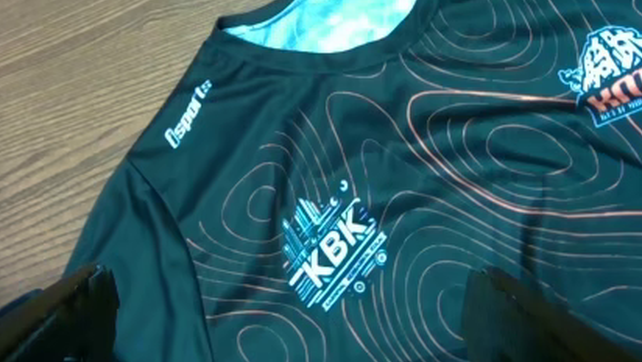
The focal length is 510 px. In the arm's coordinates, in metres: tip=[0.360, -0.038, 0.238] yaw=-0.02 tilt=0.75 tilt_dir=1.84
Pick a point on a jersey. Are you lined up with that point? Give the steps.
Jersey: pixel (502, 106)
Where the gripper would land, going straight down: (387, 265)
Error right in the image ~ 0.079 m
Error up in the image ~ 0.101 m
Image right, in the arm's axes = (cos(yaw), sin(yaw)) = (cos(-0.02), sin(-0.02)) = (1.000, -0.020)
Image up, in the arm's axes = (-sin(yaw), cos(yaw)) = (0.020, 1.000)
Move = error right * image right + error up * image up = 0.079 * (1.000, -0.020) + 0.101 * (0.020, 1.000) = (0.081, 0.099) m
New position = tip + move = (0.360, -0.038) + (0.081, 0.099) = (0.441, 0.061) m
Length of the move = sqrt(0.081**2 + 0.099**2) = 0.128 m
Lined up (within 0.02 m)? 0.128 >= 0.02, so no
